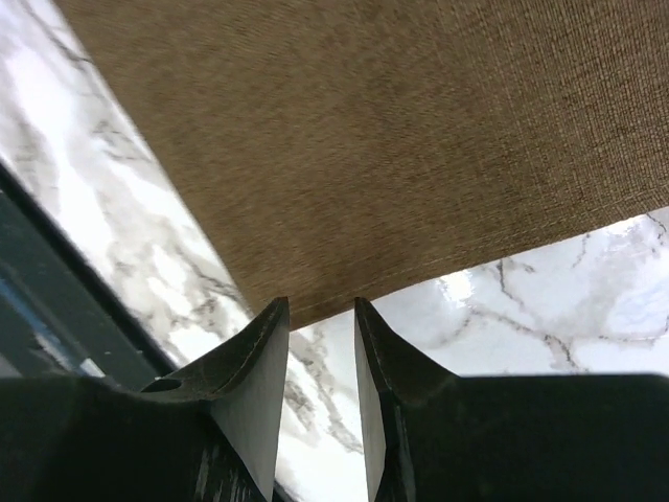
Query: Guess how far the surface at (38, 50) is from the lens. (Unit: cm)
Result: 16.6 cm.
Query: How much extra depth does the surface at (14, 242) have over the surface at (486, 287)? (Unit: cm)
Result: 7.3 cm.
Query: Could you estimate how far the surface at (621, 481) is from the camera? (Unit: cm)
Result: 2.9 cm.
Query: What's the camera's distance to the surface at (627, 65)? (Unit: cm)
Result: 11.2 cm.
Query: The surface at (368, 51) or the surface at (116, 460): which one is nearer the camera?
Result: The surface at (116, 460).
